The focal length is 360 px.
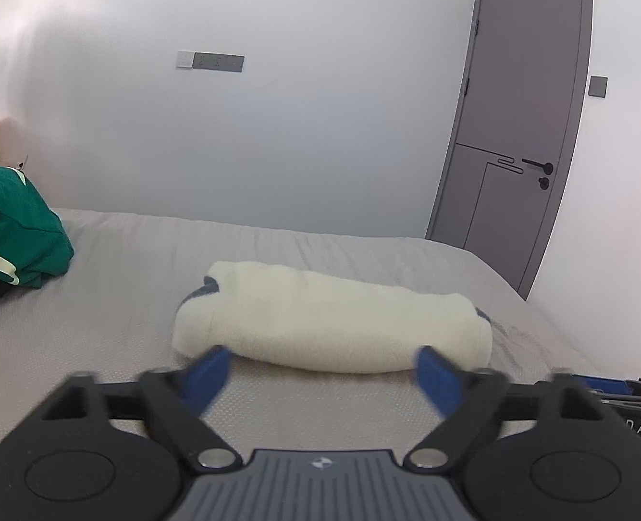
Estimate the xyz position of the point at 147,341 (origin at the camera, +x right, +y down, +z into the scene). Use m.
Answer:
(-0.274, 0.127, 0.509)

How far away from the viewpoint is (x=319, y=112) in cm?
163.1

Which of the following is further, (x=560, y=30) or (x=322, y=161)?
(x=322, y=161)

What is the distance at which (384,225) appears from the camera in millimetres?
1881

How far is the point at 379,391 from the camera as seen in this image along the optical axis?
20.56 inches

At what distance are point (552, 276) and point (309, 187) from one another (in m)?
1.173

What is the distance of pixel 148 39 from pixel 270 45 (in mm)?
599

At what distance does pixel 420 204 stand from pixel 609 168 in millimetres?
1113

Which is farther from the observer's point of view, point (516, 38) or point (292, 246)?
point (516, 38)

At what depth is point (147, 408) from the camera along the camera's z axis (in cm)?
7.8

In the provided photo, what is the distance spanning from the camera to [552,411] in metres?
0.069

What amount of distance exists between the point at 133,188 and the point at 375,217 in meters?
1.236

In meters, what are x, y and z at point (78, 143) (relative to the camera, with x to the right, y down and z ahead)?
(-1.187, -0.584, 1.398)

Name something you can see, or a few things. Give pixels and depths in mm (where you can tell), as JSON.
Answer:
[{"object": "grey bed", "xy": [108, 341], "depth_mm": 480}, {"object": "grey door", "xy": [507, 125], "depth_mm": 1330}, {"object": "cream fleece garment", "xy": [325, 322]}]

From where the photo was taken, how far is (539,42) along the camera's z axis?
1139 millimetres

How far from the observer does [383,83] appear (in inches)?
64.45

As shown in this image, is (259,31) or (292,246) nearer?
(292,246)

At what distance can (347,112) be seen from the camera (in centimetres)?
165.7
